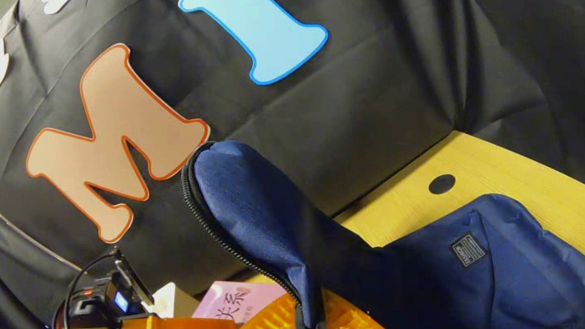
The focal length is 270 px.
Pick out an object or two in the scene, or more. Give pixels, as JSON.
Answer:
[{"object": "navy fabric schoolbag", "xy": [511, 286]}]

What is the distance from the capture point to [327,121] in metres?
0.458

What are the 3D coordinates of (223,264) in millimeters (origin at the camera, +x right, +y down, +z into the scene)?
(-169, 266, 577)

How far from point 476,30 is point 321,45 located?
362mm

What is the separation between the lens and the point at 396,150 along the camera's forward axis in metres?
0.500

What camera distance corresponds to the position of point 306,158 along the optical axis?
1.568 ft

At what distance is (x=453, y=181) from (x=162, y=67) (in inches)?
22.75

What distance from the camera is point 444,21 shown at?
403mm

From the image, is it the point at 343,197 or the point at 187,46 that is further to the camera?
the point at 343,197

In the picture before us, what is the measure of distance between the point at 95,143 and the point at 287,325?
1.706 ft

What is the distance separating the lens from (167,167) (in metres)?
0.462

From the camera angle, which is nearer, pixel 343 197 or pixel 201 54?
pixel 201 54

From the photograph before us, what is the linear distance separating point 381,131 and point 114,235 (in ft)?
2.035

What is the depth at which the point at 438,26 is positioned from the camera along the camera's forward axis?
0.408 m

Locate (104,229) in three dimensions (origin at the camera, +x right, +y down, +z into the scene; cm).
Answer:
(-42.6, 15.5, 46.7)

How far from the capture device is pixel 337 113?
1.492 ft

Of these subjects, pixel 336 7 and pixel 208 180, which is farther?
pixel 336 7

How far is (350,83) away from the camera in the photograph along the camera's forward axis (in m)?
0.439
